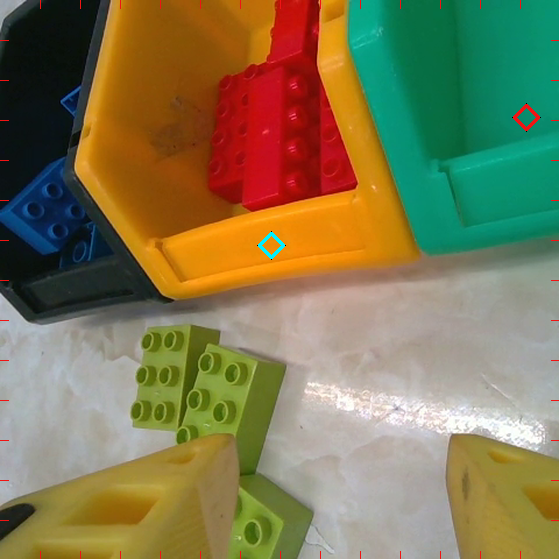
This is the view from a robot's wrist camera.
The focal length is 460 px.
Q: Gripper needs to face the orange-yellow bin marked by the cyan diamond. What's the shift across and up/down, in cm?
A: Correction is 2.5 cm to the left and 1.2 cm up.
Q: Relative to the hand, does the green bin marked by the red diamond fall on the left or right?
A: The green bin marked by the red diamond? right.
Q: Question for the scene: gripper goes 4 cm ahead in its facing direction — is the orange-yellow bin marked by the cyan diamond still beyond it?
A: yes
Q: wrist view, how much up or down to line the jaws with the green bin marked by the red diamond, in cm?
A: Go 5.5 cm up.
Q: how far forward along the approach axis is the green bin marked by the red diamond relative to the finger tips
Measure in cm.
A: About 11.0 cm.
